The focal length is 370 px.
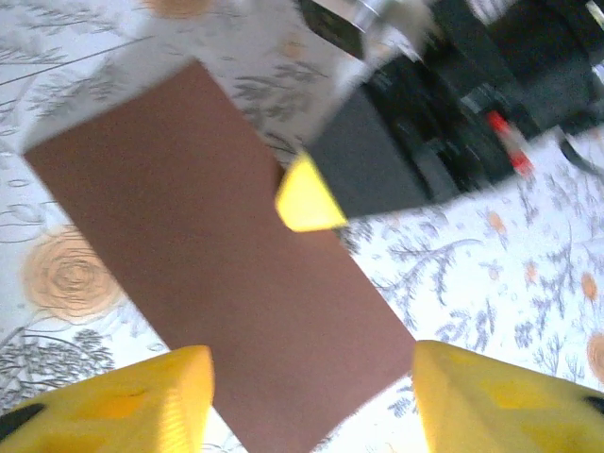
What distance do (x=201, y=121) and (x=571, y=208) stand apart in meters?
0.31

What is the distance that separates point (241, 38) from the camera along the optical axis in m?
0.23

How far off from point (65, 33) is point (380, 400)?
0.25m

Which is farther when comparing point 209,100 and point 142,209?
point 209,100

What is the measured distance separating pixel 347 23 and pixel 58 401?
7.02 inches

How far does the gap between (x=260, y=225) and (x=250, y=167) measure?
0.03 metres

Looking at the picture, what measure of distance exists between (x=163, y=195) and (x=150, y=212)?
11 mm

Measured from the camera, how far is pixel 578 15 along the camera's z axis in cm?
12.5

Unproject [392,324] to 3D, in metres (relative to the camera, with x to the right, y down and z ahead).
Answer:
(0.049, 0.054, 0.205)

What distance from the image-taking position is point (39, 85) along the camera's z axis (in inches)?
6.85

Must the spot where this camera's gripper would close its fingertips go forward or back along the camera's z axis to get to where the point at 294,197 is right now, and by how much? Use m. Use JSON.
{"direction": "forward", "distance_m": 0.072}

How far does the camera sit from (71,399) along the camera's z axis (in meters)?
0.07

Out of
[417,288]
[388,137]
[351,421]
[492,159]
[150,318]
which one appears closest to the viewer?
[492,159]

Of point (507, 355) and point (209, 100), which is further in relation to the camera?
point (507, 355)

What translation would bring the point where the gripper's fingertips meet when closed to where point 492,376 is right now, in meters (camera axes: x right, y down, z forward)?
(0.035, -0.005, -0.022)

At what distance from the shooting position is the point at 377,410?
0.20 metres

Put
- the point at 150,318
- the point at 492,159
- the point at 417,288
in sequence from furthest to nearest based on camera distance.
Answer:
the point at 417,288, the point at 150,318, the point at 492,159

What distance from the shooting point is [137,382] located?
0.238 feet

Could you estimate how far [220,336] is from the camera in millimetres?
174

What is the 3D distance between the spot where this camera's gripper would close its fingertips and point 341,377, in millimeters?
106

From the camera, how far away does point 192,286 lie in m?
0.18

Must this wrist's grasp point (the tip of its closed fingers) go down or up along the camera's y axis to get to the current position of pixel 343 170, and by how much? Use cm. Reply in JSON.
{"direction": "up", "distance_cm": 5.7}

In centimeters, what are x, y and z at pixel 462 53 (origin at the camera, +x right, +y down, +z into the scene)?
(5.1, -5.6, 11.8)

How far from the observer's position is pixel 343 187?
15.0 centimetres

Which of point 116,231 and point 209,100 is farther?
point 209,100

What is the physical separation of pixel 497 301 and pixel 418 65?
0.18 meters

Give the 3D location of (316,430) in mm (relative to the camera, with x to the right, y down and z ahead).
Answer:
(6, 99, 178)
